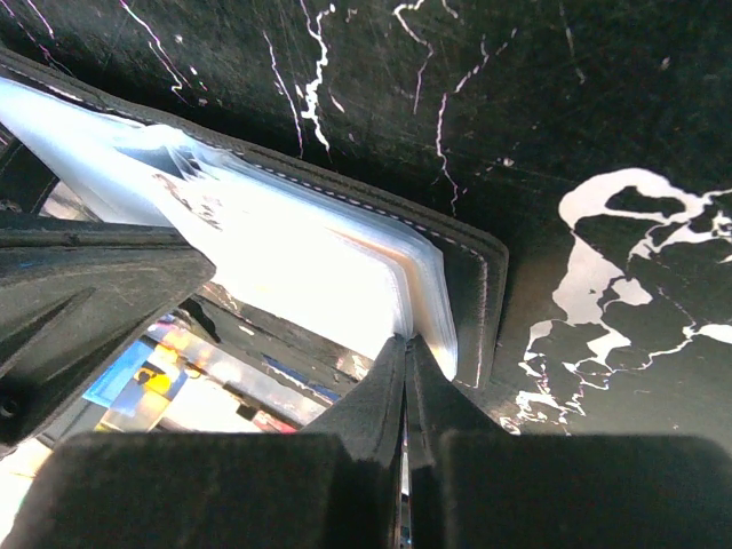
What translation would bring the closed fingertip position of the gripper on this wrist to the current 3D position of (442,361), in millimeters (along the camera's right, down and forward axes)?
(11, 6, 0)

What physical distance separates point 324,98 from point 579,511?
0.268 ft

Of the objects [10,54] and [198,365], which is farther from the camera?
[198,365]

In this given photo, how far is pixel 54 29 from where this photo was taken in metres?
0.13

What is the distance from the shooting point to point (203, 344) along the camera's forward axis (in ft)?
1.69

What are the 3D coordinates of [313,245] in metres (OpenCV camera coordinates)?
(-0.012, -0.007, 0.124)

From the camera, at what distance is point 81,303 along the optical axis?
6.02 inches

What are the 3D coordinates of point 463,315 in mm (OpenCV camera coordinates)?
(25, 10, 126)

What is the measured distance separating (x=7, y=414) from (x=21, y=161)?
3.60 inches

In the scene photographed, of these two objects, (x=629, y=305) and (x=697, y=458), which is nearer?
(x=697, y=458)

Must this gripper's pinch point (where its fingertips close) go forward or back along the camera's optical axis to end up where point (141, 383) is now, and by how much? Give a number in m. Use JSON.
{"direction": "forward", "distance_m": 0.656}

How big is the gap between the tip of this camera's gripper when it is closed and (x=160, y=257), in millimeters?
80

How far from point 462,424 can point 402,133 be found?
2.03 inches

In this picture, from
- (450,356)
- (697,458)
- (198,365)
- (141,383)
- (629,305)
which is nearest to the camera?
(697,458)

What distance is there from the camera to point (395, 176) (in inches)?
3.96

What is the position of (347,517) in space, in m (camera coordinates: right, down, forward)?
(-0.002, 0.021, 0.043)

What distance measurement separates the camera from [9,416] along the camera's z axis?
0.16 meters

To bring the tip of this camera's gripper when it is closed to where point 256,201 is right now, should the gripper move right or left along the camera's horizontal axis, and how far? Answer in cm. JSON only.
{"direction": "left", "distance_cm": 3.8}

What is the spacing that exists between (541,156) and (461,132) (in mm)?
14

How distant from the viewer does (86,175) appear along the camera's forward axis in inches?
6.44

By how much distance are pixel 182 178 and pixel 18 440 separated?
9.8cm

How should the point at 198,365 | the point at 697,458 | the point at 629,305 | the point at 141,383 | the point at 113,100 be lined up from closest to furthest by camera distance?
the point at 697,458, the point at 629,305, the point at 113,100, the point at 198,365, the point at 141,383

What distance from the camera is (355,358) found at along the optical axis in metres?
0.24

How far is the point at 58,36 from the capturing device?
0.421 feet

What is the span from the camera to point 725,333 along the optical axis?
8.4 cm

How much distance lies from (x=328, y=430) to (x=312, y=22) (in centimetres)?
6.4

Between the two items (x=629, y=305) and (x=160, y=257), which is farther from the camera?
(x=160, y=257)
